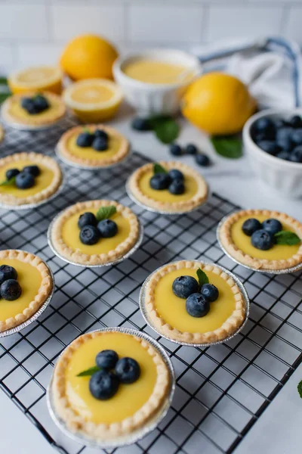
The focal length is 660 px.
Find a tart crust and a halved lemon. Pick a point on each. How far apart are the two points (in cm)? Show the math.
Tart crust: pixel (115, 427), depth ≈ 42.8 cm
Halved lemon: pixel (93, 99), depth ≈ 72.5 cm
Offset across the image ≈ 27.2 cm
Depth offset = 72.5 − 42.8 = 29.7 cm
Straight-line distance = √(offset across the image² + depth offset²) = √(27.2² + 29.7²) = 40.3 cm
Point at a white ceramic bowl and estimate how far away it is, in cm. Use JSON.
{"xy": [152, 91], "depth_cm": 70.1}
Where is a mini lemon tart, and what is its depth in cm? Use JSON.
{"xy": [121, 392], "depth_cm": 44.5}
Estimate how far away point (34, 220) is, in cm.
59.7
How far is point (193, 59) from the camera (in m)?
0.739
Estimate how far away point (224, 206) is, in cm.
61.1
